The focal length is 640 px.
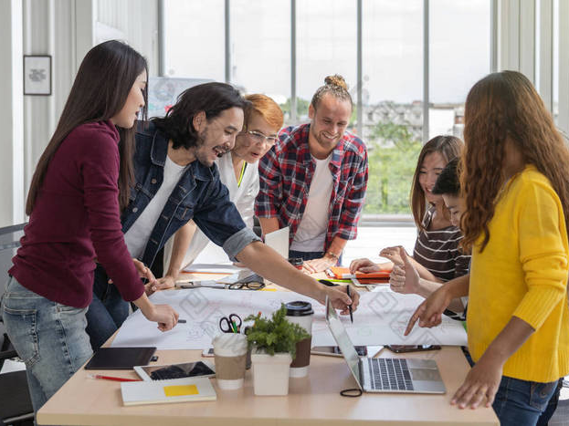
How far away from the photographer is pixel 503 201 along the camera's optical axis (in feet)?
4.56

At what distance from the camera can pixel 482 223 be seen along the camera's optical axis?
1.42 meters

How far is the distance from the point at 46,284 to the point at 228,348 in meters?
0.54

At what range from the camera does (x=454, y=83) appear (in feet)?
25.4

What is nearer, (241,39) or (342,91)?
(342,91)

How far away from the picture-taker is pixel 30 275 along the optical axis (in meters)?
1.57

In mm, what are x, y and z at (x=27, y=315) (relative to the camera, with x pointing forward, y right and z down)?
(1578, -630, 251)

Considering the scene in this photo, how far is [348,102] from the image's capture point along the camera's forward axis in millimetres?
2986

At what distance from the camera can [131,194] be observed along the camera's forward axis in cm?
209

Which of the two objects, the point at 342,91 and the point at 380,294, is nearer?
the point at 380,294

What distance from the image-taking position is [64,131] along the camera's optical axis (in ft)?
5.13

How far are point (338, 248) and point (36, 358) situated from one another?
1.72 metres

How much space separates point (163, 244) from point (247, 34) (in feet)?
20.3

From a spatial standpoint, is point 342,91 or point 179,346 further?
point 342,91

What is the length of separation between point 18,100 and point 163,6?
293cm

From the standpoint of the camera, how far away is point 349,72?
7872 mm

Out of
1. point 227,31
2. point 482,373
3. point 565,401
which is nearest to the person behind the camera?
point 482,373

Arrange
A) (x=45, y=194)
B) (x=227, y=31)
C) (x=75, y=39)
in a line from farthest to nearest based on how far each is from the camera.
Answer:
(x=227, y=31), (x=75, y=39), (x=45, y=194)

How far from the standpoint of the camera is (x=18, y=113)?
223 inches

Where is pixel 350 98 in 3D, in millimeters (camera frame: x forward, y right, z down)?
(3033, 313, -543)

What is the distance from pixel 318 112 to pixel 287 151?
0.90 ft

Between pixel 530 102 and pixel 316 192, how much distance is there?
1.85 meters

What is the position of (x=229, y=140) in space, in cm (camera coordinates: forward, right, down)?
(215, -18, -25)
